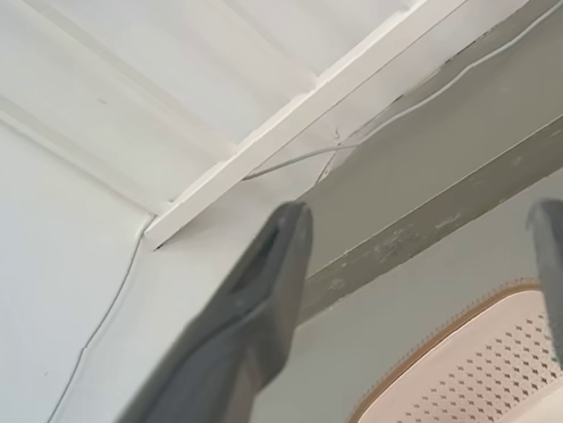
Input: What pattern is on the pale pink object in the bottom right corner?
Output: rows of small holes
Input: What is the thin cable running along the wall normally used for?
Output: carrying power or signals
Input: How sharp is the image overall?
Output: The image is somewhat soft, with fine details smoothed over.
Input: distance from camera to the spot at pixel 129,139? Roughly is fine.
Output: About 42 in.
